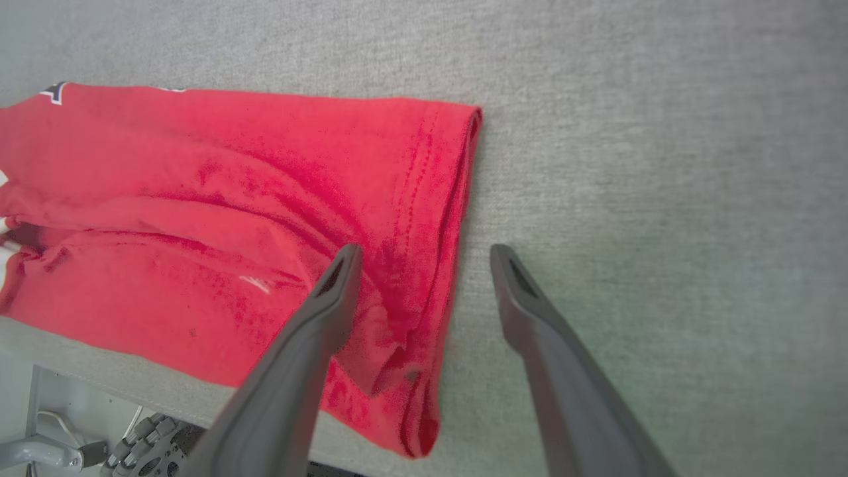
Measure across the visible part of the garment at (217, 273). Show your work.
Actual size ≈ 13.4 cm
Edge pixels: (203, 379), (243, 93)
Size in pixels = √((243 − 203)² + (379 − 93)²) = 289 px
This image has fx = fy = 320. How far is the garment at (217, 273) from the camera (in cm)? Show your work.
Distance = focal length × actual size / size in pixels = 320 × 13.4 / 289 = 14.8 cm
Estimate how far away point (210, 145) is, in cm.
14.2
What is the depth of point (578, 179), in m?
0.106
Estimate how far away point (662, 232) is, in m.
0.099
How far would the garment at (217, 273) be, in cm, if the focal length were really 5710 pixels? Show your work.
Distance = focal length × actual size / size in pixels = 5710 × 13.4 / 289 = 264.8 cm
